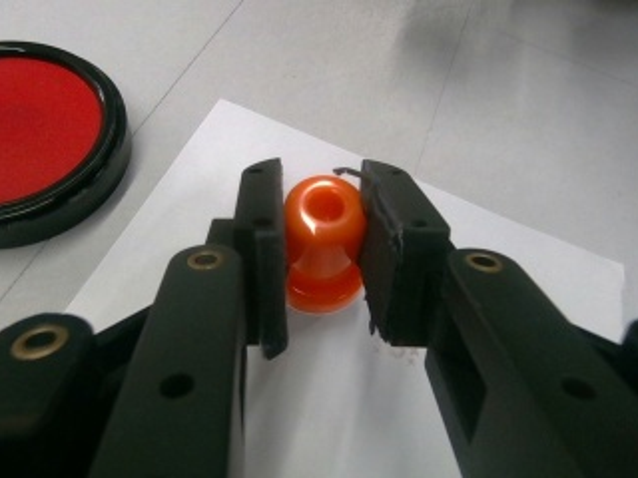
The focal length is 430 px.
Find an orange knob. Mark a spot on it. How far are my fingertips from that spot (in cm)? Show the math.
Where the fingertips would meet: pixel (310, 220), depth ~ 10.8 cm
Orange knob: pixel (323, 214), depth ~ 10.0 cm
Forward = object depth - fingertip depth = 10.0 - 10.8 = -0.8 cm
Right of the fingertips ~ 0.3 cm
Down from the fingertips ~ -0.1 cm
Distance = sqrt(forward**2 + right**2 + down**2) = sqrt((-0.8)**2 + 0.3**2 + (-0.1)**2) = 0.9 cm
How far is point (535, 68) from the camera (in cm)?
18.8
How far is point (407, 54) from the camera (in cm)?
18.1
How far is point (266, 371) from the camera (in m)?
0.113
